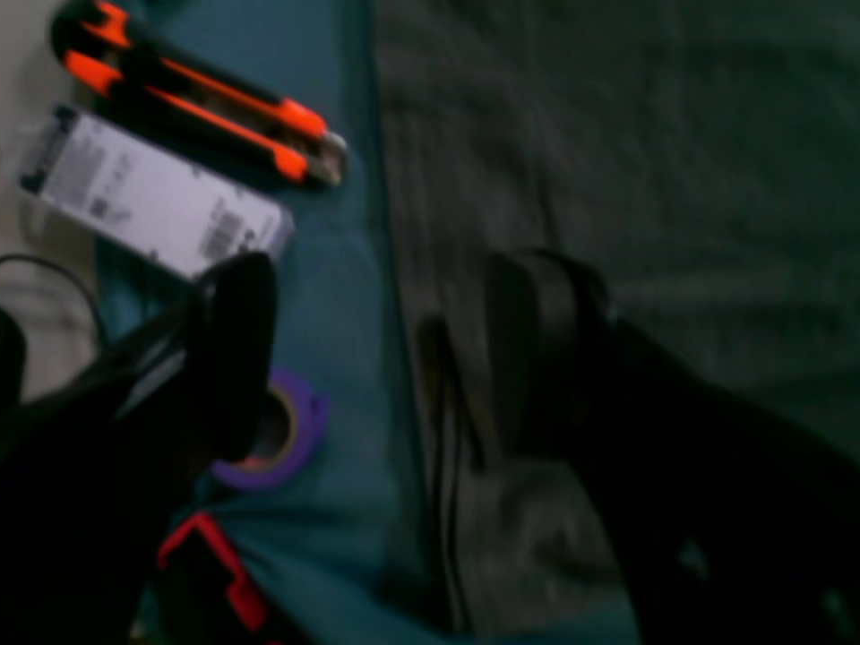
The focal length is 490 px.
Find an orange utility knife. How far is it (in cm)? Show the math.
Position in the image: (206, 104)
Opposite edges: (179, 134), (215, 68)
Apparent span = sqrt((215 - 179)^2 + (134 - 68)^2) = 75 px
Physical span: about 3.5 cm
Depth = focal length * physical span / apparent span = 490 * 3.5 / 75 = 22.9 cm
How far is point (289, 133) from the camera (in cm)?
22.2
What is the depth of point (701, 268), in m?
0.20
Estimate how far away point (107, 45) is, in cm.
23.1
